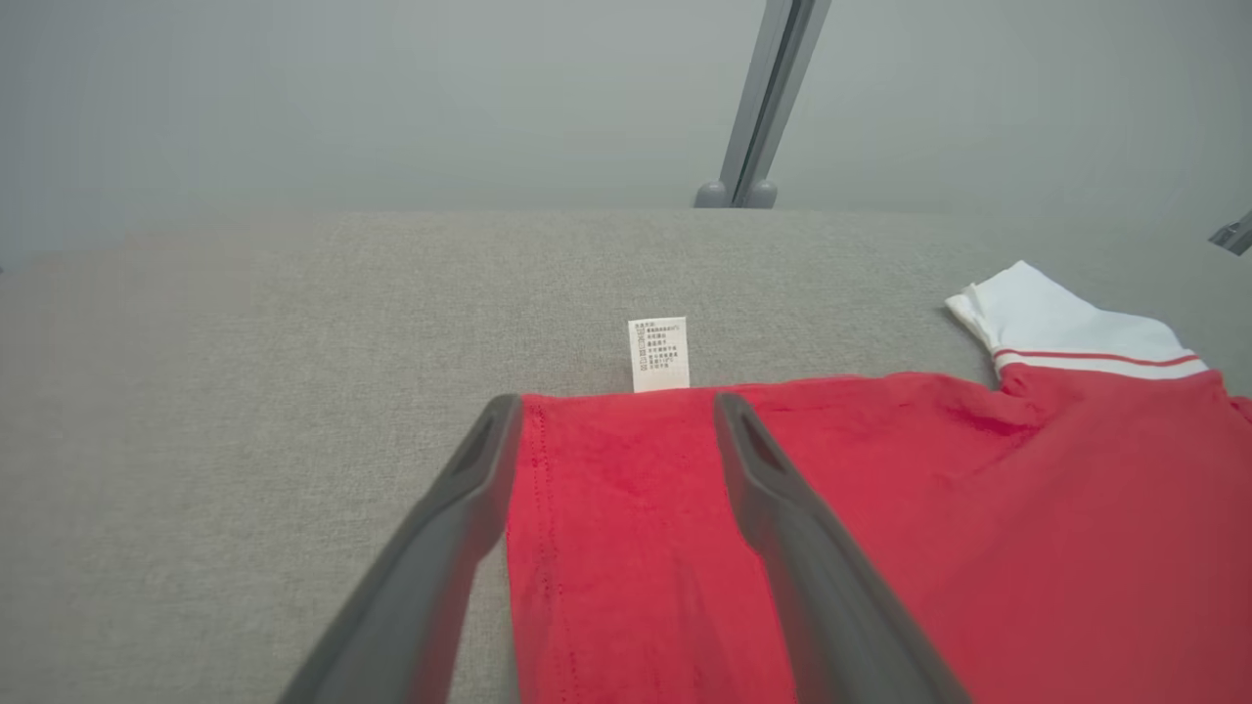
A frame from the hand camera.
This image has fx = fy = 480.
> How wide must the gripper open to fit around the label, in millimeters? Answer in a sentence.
To fit around the label, the fingers should spread 26 millimetres.
